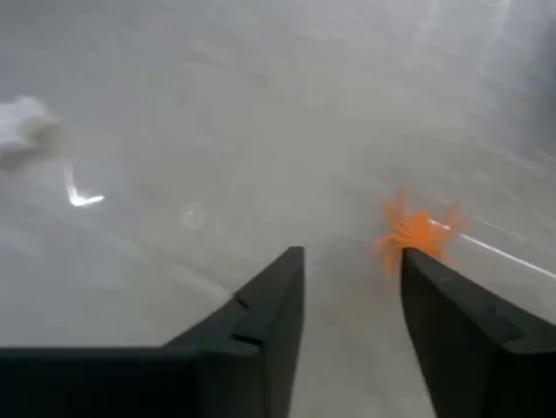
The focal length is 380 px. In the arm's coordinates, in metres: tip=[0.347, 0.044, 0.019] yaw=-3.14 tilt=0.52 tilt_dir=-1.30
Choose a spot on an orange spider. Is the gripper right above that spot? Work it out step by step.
Orange spider: at (417, 231)
Where the gripper would land: (366, 268)
Offset right in the image ≈ 0.018 m
Offset up in the image ≈ 0.013 m
Image right, in the arm's axes = (cos(yaw), sin(yaw)) = (cos(-3.14), sin(-3.14)) = (-1.000, -0.002)
Image up, in the arm's axes = (-sin(yaw), cos(yaw)) = (0.002, -1.000)
Move = offset right × image right + offset up × image up = 0.018 × (-1.000, -0.002) + 0.013 × (0.002, -1.000) = (-0.018, -0.013) m
Target = tip + move = (0.347, 0.044) + (-0.018, -0.013) = (0.329, 0.031) m
Length of the move = √((-0.018)² + (-0.013)²) = 0.022 m
Lined up (within 0.02 m)? 0.022 ≥ 0.02, so no
